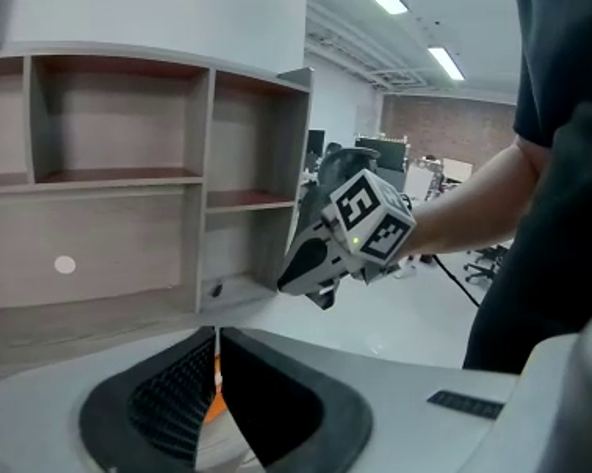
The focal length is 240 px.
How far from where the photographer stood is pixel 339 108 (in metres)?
4.305

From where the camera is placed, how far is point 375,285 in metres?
2.396

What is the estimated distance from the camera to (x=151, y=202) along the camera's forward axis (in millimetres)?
477

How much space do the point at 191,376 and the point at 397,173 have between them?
2732 mm

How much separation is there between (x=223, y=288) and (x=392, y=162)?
7.938ft

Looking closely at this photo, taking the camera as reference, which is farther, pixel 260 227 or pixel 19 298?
pixel 260 227

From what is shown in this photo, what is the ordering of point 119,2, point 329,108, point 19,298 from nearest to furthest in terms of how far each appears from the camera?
point 119,2 < point 19,298 < point 329,108

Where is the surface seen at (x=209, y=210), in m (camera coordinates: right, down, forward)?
(-0.173, -0.052, 0.455)

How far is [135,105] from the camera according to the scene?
368mm

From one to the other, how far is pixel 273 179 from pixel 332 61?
4.252 m

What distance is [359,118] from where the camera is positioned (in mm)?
4796

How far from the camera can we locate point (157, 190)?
474 millimetres

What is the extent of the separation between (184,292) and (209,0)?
0.757m

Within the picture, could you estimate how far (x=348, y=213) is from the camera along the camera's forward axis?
0.294 m

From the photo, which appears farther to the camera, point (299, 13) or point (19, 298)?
point (299, 13)

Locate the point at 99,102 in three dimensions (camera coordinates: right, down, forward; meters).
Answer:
(-0.372, -0.271, 0.314)

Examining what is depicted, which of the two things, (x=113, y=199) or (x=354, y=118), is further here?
(x=354, y=118)

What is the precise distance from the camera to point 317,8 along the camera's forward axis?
7.185ft

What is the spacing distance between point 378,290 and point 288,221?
1.949m

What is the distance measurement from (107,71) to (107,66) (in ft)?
0.142

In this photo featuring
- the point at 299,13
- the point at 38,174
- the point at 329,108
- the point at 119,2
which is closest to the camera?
the point at 38,174

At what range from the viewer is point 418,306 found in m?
2.213

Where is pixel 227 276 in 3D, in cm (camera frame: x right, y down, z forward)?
(-21.0, 13.1, 73.3)
